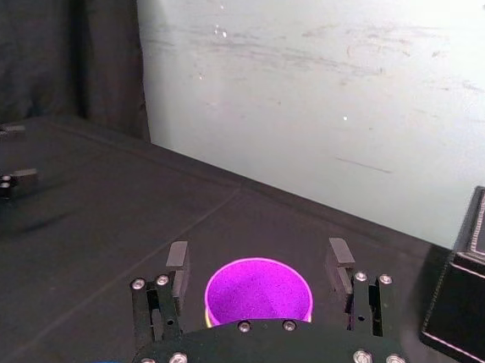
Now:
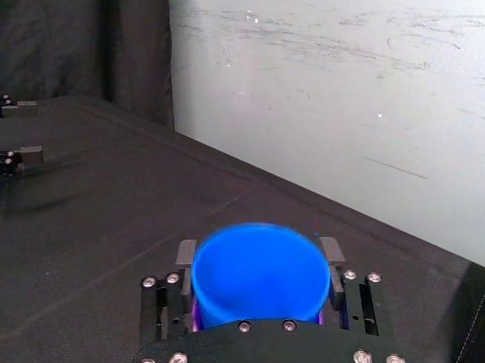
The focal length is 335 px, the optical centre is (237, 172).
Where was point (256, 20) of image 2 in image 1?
[224, 34]
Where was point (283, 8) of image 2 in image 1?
[250, 22]
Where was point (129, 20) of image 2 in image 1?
[99, 38]
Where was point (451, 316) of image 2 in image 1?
[418, 291]
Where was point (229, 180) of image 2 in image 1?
[213, 188]
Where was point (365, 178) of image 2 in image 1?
[336, 177]
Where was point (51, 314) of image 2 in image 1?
[61, 325]
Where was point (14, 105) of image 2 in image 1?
[2, 130]
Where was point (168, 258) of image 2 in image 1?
[162, 263]
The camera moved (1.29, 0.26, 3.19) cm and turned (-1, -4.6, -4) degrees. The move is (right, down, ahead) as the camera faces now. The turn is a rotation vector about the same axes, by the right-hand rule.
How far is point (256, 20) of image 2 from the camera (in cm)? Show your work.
Same point in image 1: (224, 34)
Lens distortion: small
Without the rotation = (224, 34) rotated by (1, 4.6, 4) degrees = (261, 27)
Shift in y = 27 − 20 = 7 px, too small to triangulate
Estimated depth ≈ 73.9 cm
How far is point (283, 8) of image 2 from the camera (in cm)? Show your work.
Same point in image 1: (250, 22)
Lens distortion: small
Without the rotation = (250, 22) rotated by (1, 4.6, 4) degrees = (288, 16)
Shift in y = 16 − 8 = 8 px, too small to triangulate
Estimated depth ≈ 68.1 cm
